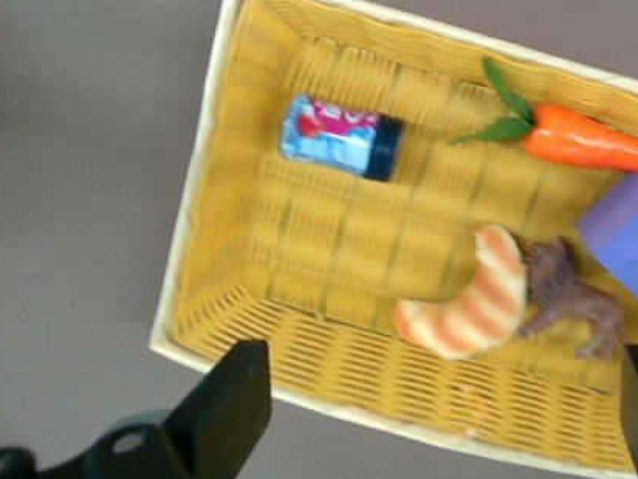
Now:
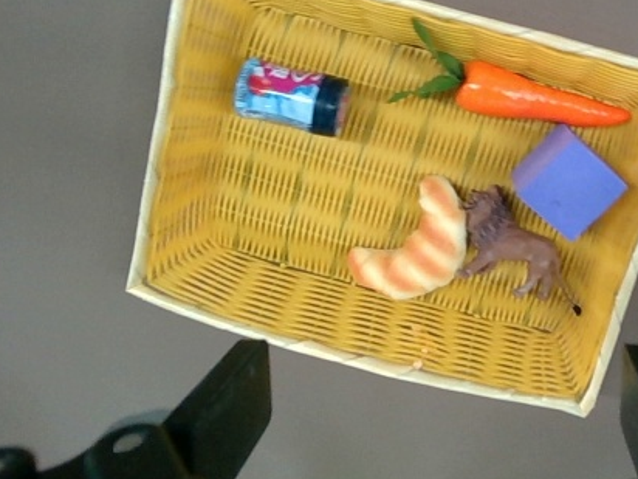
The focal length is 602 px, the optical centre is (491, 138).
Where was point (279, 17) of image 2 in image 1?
[329, 48]
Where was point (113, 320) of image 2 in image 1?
[128, 371]
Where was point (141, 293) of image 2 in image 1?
[166, 351]
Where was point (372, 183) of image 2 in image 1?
[422, 231]
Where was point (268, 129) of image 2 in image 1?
[310, 170]
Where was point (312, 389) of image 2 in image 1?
[345, 449]
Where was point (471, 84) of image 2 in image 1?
[543, 130]
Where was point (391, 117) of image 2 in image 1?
[446, 159]
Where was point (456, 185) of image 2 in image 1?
[515, 235]
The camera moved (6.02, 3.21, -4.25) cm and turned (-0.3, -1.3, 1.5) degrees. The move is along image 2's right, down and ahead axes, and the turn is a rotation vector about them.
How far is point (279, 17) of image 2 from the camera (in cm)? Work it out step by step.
In image 1: (329, 48)
Lens distortion: small
Without the rotation = (329, 48) rotated by (0.3, 1.3, -1.5) degrees = (341, 49)
Disparity in x = 341 - 279 = 62 px
Pixels from centre = 341 - 491 = -150 px
Depth = (focal length * move right - pixels from centre * move ahead) / disparity = (602 * 6.02 - (-150) * (-4.25)) / 62 = (3624.04 - 637.5) / 62 = 2986.54 / 62 = 48.2 cm
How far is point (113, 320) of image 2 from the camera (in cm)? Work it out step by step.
In image 1: (128, 371)
Lens distortion: small
Without the rotation = (128, 371) rotated by (0.3, 1.3, -1.5) degrees = (153, 373)
Disparity in y = 373 - 320 = 53 px
Pixels from centre = 373 - 138 = 235 px
Depth = (focal length * move down - pixels from centre * move ahead) / disparity = (602 * 3.21 - 235 * (-4.25)) / 53 = (1932.42 - (-998.75)) / 53 = 2931.17 / 53 = 55.3 cm
